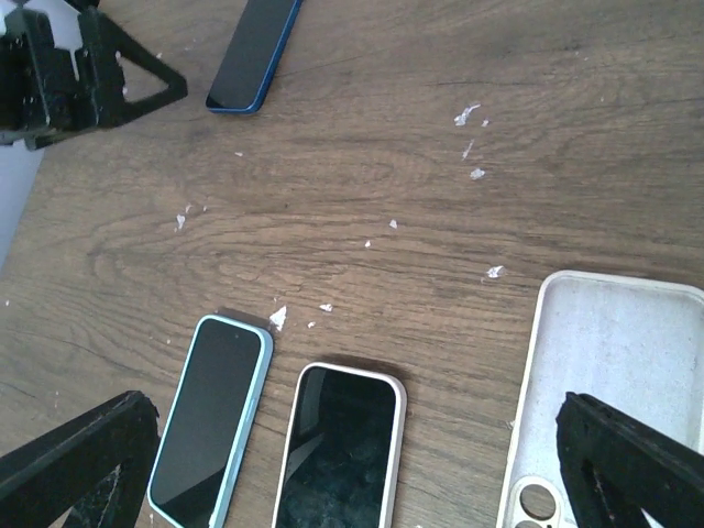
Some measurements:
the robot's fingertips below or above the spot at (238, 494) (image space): above
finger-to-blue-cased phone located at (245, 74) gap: 395 millimetres
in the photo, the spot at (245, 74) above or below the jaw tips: above
